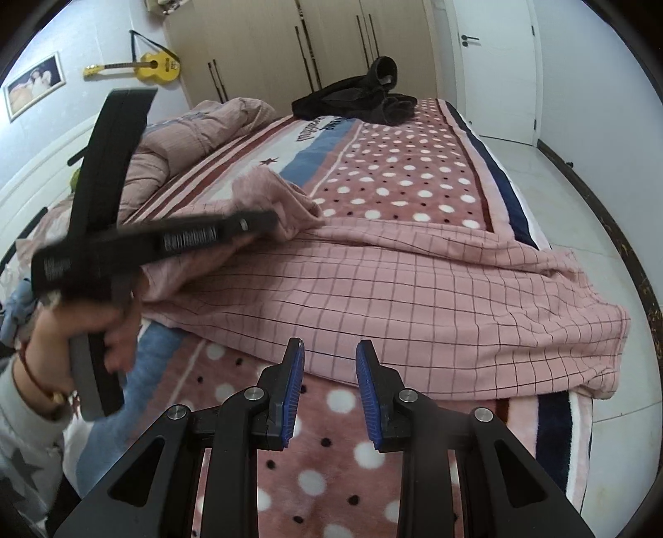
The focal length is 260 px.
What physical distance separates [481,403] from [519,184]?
1678 millimetres

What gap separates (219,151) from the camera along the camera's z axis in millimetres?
826

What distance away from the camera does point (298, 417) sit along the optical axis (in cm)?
15.4

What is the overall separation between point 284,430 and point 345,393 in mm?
103

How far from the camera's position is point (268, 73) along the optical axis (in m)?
1.404

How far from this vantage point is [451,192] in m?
0.299

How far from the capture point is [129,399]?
18.2 centimetres

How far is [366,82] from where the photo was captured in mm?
565

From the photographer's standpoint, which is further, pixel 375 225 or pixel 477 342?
pixel 375 225

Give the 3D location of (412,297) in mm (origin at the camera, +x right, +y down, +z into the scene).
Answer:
(62, 11, 177)

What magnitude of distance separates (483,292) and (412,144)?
0.412 meters

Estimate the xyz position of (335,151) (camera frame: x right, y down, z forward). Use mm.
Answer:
(20, -277, 493)

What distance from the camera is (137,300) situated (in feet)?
0.426

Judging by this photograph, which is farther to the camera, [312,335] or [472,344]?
[312,335]

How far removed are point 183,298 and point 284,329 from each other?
123mm

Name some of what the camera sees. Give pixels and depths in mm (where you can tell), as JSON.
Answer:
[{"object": "white door", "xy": [497, 66]}, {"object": "yellow guitar", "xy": [153, 68]}, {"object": "rumpled pink quilt", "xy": [174, 153], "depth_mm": 732}, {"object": "pink polka-dot blanket", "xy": [414, 182], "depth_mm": 332}, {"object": "cream wardrobe", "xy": [290, 46]}, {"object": "pink checked pants", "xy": [394, 298], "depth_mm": 179}]

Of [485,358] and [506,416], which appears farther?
[485,358]

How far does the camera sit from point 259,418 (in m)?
0.068
